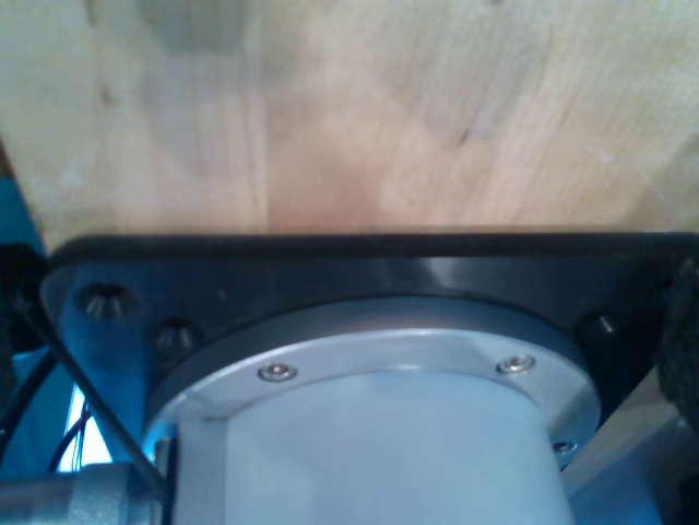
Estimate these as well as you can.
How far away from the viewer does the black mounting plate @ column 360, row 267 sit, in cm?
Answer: around 12.9 cm
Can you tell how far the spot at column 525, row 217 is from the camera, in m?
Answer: around 0.131 m
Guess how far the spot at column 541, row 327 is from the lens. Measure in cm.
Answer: around 14.9 cm
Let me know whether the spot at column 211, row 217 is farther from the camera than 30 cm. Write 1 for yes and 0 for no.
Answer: 0
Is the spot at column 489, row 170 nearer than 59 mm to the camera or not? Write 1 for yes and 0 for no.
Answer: 0
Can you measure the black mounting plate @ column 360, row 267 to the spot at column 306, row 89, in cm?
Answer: around 4.0 cm
